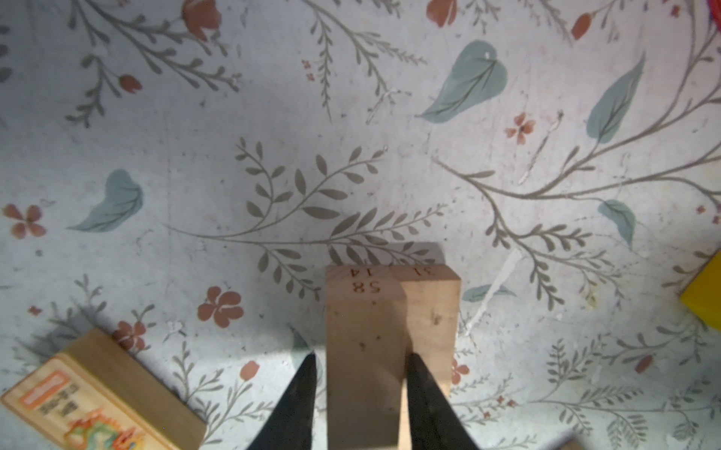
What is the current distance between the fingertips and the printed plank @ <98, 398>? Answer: 92 mm
